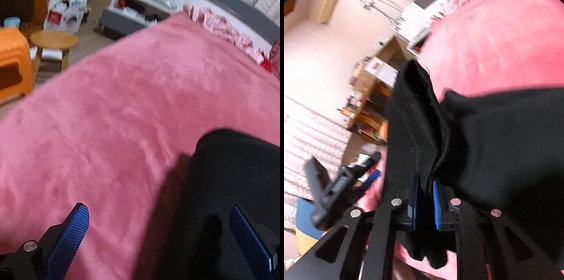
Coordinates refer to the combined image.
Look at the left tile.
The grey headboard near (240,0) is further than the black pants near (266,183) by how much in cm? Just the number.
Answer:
117.0
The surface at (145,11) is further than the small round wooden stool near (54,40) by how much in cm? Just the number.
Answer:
73.4
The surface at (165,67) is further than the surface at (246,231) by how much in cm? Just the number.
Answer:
32.8
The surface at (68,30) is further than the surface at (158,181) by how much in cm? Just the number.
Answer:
104.8
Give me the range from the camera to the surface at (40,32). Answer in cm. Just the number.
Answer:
85.2
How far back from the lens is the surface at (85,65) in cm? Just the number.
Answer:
32.4
